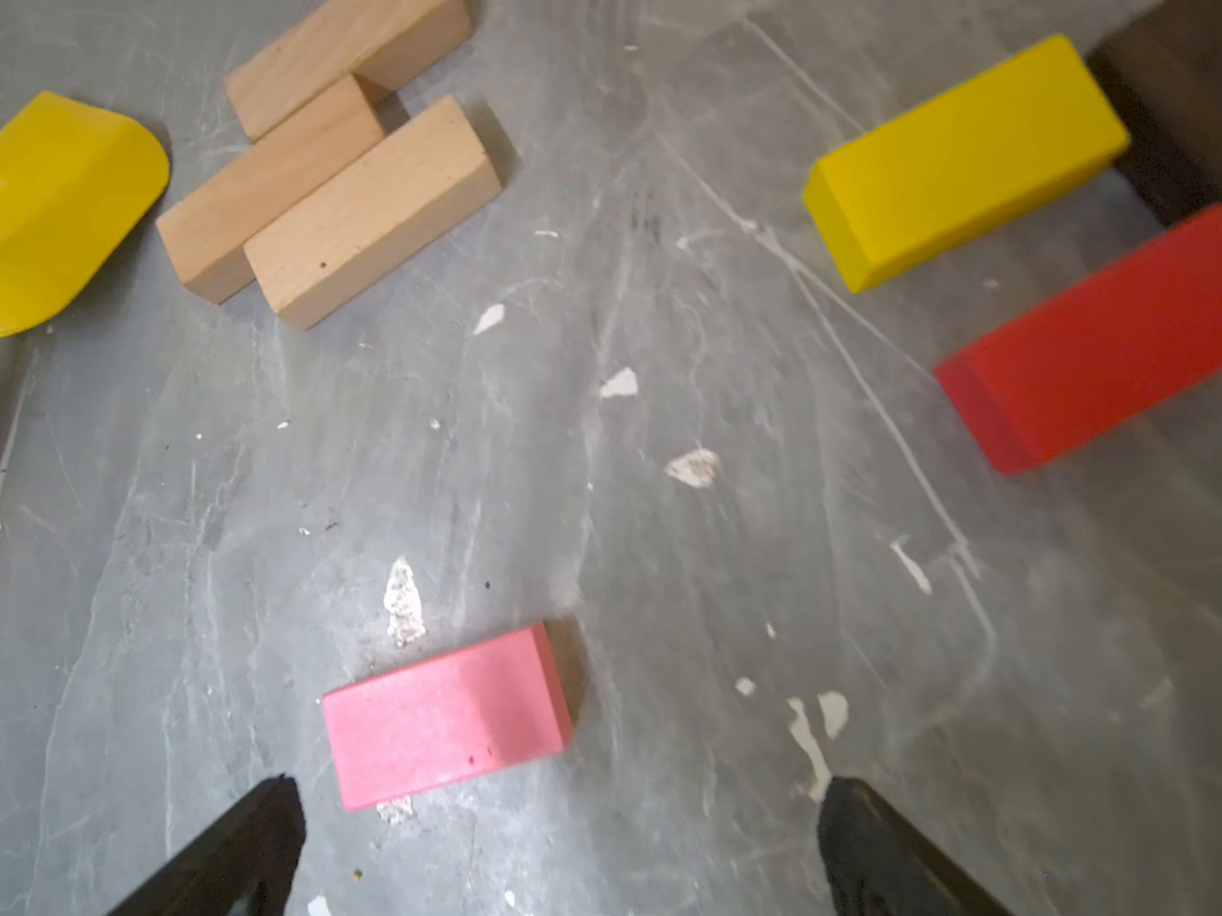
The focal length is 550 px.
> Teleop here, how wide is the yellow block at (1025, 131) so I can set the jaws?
The yellow block at (1025, 131) has a width of 3.2 centimeters.
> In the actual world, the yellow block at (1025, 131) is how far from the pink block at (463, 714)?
The estimated distance from the pink block at (463, 714) to the yellow block at (1025, 131) is 18.5 centimeters.
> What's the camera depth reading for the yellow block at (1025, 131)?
Relative to the camera, the yellow block at (1025, 131) sits at a depth of 12.8 centimeters.
